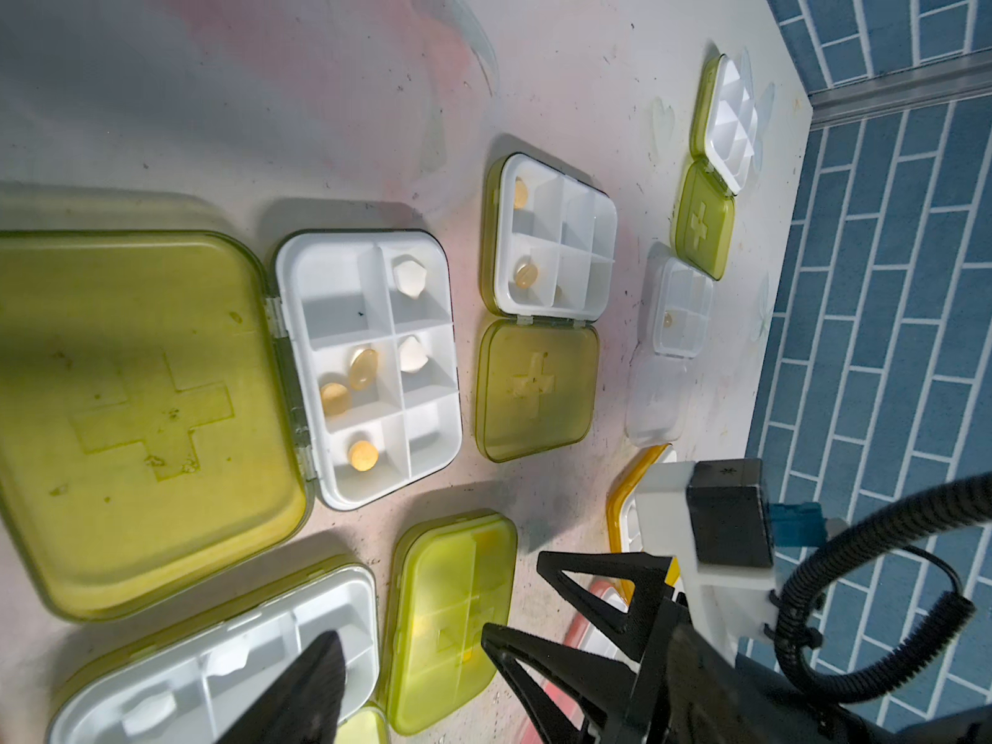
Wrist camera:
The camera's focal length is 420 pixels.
Q: Could the gripper sweep through the whole left half of the photo and hit the part of the white tray at (233, 656)?
A: Yes
Q: If the camera swivels sideways, in which direction, right or left, does the white tray at (233, 656) get centred before it is lost?
A: Left
